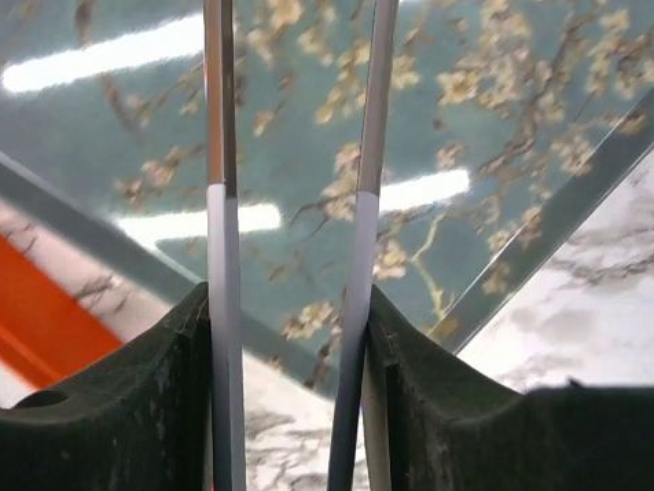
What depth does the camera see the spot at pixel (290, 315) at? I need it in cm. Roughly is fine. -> About 29 cm
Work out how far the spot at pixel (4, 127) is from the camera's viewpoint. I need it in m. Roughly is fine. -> About 0.26 m
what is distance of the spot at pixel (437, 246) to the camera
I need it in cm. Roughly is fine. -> About 27 cm
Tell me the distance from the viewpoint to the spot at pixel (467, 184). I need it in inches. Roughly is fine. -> About 10 in
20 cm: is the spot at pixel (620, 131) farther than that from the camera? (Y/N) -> Y
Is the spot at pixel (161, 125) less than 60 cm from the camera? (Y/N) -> Y
